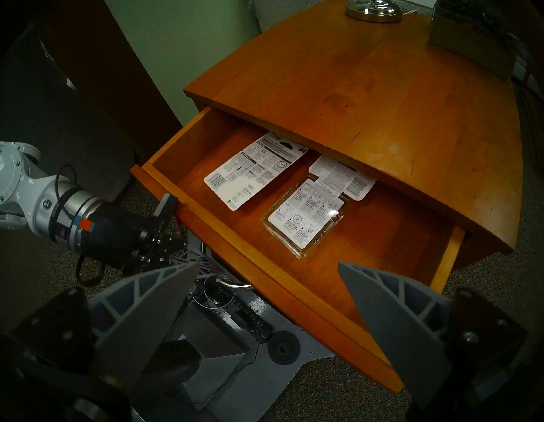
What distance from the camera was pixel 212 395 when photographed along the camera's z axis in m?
0.546

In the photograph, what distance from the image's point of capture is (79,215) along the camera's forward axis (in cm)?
19.4

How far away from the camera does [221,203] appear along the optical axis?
0.366m

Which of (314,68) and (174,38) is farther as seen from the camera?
(174,38)

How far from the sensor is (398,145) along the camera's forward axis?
0.766 ft

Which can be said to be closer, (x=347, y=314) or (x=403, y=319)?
(x=403, y=319)

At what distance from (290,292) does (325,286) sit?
0.288 feet

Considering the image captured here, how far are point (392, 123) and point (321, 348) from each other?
620mm

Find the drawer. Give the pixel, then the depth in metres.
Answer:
(264, 279), 0.221 metres

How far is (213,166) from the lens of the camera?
0.408 meters

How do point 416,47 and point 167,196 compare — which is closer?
point 167,196

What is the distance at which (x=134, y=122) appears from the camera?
628 mm

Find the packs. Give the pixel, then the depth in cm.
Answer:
[303,215], 29.5 cm

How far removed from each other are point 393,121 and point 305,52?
23.5cm

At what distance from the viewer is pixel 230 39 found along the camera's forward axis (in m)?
0.769

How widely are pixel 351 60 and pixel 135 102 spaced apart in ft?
2.103

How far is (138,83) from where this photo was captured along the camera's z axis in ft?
1.897

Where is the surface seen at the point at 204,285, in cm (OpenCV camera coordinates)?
(-21.1, 25.1, 66.4)

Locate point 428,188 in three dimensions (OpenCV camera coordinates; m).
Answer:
(0.172, -0.022, 0.203)
